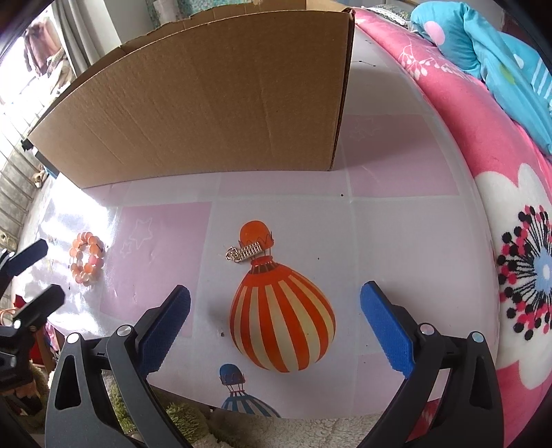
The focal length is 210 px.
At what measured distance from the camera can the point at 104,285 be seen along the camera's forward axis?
0.129 m

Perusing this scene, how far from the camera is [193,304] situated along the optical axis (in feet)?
0.389

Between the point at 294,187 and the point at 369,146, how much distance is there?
0.075 m

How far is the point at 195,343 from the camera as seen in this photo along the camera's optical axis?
4.26 inches

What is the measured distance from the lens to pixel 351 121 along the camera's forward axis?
0.550 feet

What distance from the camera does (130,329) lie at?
6.5 centimetres

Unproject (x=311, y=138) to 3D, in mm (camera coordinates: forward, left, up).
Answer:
(118, -22, 54)

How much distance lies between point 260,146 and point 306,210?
51 millimetres

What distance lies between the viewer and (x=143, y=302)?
121 millimetres

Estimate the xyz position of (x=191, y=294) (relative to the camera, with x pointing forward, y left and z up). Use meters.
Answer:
(0.121, 0.052, -0.042)

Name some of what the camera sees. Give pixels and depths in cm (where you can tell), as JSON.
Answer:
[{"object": "pink floral blanket", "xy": [483, 155]}, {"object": "printed striped balloon", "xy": [283, 317], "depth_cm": 11.1}, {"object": "bracelet", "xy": [74, 250]}]

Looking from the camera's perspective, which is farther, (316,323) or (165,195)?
(165,195)

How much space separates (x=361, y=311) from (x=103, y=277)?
0.636 ft

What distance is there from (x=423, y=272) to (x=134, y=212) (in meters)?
0.224

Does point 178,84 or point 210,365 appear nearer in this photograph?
point 178,84

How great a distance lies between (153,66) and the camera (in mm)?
67

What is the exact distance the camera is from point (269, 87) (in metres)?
0.086

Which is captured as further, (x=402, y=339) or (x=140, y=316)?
(x=140, y=316)
